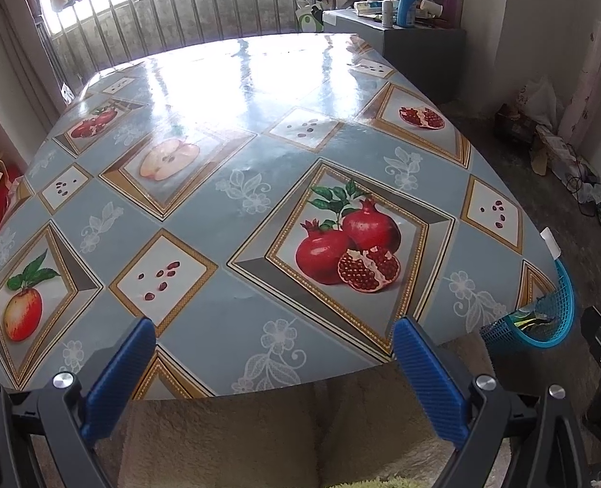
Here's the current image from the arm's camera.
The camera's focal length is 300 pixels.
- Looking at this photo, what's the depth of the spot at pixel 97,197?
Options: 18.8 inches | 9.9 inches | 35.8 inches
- 9.9 inches
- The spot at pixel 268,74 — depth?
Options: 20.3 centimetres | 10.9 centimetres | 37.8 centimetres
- 37.8 centimetres
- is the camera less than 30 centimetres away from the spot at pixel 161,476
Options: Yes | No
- Yes
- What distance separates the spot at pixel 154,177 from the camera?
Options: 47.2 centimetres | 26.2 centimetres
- 26.2 centimetres
